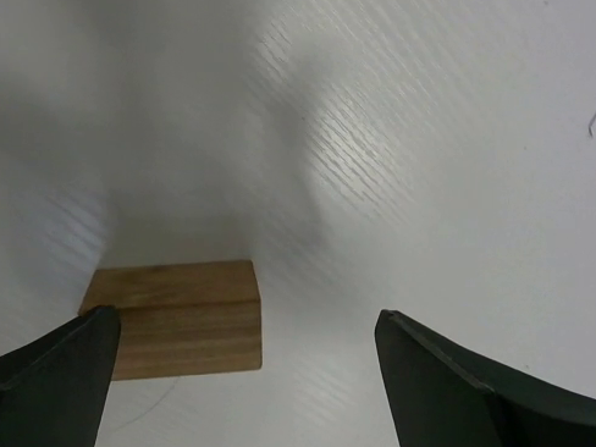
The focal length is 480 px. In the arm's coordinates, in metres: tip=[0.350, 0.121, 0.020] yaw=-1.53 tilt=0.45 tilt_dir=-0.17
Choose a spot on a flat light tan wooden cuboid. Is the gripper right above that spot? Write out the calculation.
Flat light tan wooden cuboid: at (177, 319)
Going straight down, the gripper lands at: (240, 309)
Gap right in the picture: about -0.020 m
Gap up in the picture: about -0.001 m
Picture right, in the arm's axes = (cos(yaw), sin(yaw)) = (cos(-1.53), sin(-1.53)) = (0.041, -0.999)
Picture up, in the arm's axes = (-sin(yaw), cos(yaw)) = (0.999, 0.041)
Move = gap right * picture right + gap up * picture up = -0.020 * (0.041, -0.999) + (-0.001) * (0.999, 0.041) = (-0.002, 0.020) m
New position = tip + move = (0.350, 0.121) + (-0.002, 0.020) = (0.348, 0.141) m
Length of the move = sqrt((-0.002)^2 + 0.020^2) = 0.02010 m
Lined up (within 0.02 m)? 0.02010 >= 0.02, so no
